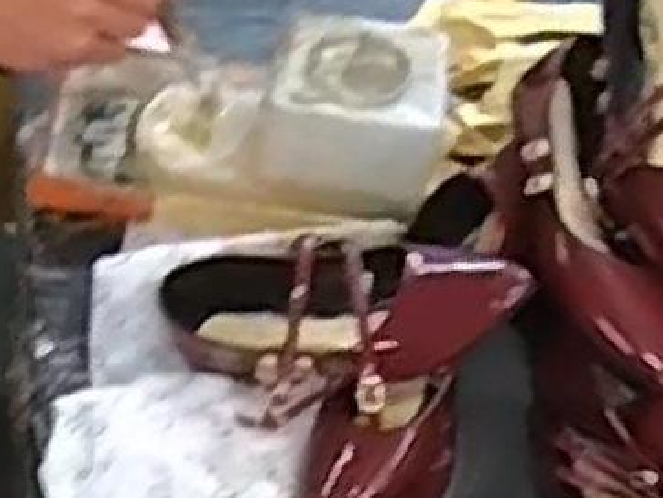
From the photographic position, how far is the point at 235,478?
32.93 inches

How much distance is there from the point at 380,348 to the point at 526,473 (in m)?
0.13

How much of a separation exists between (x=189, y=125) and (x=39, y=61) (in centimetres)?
15.7

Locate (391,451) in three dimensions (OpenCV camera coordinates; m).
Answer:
(0.035, 0.119, 0.843)

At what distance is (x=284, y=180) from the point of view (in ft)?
3.11

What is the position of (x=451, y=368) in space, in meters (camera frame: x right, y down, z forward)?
(0.069, 0.070, 0.835)

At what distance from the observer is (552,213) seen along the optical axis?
843mm

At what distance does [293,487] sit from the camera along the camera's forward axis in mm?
851

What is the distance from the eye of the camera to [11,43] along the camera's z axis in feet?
2.81

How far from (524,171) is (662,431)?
0.17 meters

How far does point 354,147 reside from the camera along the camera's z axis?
0.93 meters

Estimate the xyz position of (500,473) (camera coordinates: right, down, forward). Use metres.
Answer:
(0.101, 0.134, 0.861)

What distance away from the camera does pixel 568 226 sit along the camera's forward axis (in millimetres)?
838

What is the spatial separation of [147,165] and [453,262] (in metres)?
0.27

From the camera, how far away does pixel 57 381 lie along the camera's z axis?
897 mm

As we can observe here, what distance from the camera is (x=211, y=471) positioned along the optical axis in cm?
83.5

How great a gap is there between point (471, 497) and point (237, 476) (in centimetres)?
13.8

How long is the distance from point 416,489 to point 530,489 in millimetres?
81
